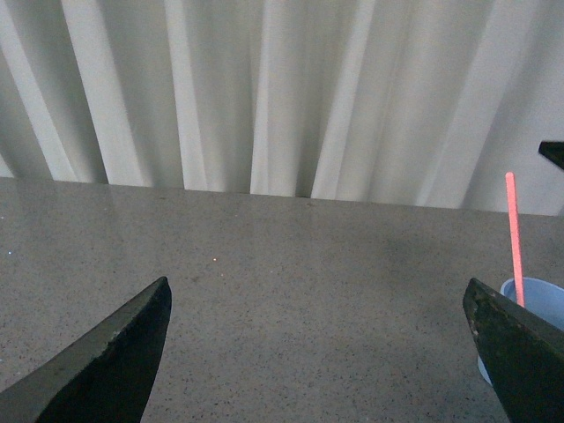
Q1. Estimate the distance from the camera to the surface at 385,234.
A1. approx. 592 millimetres

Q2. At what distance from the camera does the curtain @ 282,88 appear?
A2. approx. 560 millimetres

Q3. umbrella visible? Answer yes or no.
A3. no

